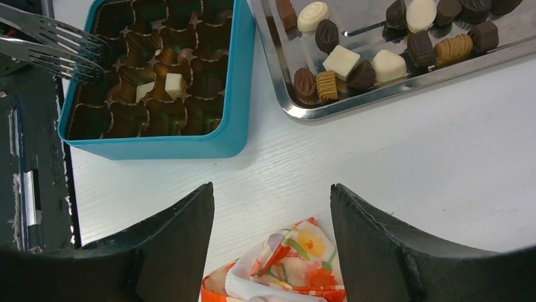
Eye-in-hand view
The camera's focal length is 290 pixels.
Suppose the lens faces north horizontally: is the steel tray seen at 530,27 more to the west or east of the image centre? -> east
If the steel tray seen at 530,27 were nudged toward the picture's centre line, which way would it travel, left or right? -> left
